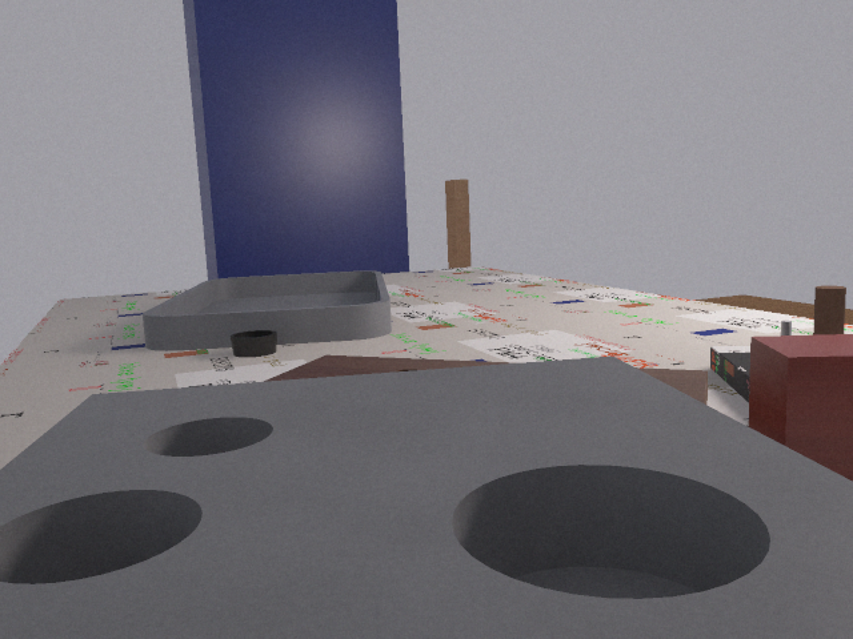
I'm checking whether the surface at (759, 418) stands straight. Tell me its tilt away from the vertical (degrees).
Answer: 0 deg.
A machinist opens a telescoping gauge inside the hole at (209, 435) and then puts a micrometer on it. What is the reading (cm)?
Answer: 2.0 cm.
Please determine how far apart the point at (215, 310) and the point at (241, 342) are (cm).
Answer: 24.9 cm.
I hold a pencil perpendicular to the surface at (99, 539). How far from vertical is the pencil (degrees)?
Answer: 90 deg.
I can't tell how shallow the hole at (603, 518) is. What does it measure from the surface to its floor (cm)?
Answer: 1.4 cm.
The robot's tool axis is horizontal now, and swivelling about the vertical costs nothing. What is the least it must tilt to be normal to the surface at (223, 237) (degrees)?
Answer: 0 deg.
